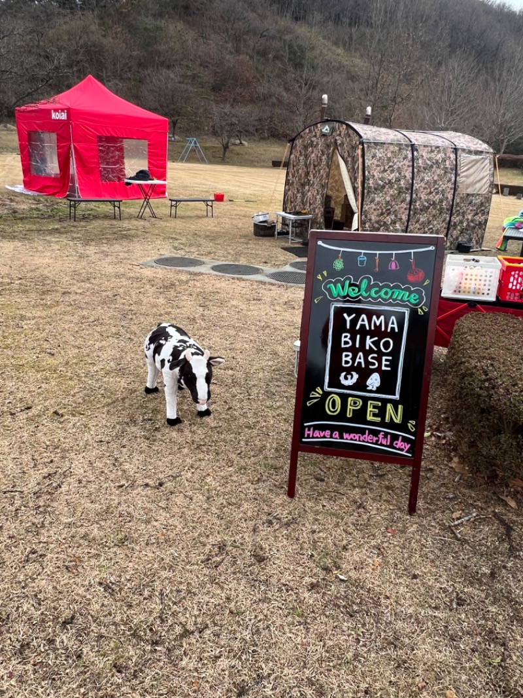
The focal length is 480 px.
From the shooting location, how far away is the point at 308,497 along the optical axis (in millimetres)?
2949

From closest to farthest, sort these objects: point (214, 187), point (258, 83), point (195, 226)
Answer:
1. point (195, 226)
2. point (214, 187)
3. point (258, 83)

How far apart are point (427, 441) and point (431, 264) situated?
1563 mm

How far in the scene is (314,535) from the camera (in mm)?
2637

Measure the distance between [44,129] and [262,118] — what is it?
1868 inches

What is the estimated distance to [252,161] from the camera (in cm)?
4291

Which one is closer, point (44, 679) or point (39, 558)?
point (44, 679)

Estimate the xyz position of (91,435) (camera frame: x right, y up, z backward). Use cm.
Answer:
(-123, -63, -346)

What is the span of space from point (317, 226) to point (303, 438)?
9379 millimetres

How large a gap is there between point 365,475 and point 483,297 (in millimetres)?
2075

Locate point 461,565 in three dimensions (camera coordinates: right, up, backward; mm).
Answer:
(1041, -1123, -2475)

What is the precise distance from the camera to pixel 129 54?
66812mm

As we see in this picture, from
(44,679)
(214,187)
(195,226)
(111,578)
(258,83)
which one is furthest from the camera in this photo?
(258,83)

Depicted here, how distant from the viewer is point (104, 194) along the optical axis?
1507cm

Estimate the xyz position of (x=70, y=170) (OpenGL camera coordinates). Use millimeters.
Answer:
(-5726, 5334, -14258)

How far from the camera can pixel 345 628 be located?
210cm

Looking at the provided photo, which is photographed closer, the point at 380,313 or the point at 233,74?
the point at 380,313

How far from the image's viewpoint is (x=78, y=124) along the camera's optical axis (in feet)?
44.8

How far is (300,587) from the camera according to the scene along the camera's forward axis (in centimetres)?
230

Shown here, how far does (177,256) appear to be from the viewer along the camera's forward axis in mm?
9023

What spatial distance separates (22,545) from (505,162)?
165 ft

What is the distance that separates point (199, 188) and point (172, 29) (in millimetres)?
74280

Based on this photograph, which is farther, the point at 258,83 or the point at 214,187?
the point at 258,83
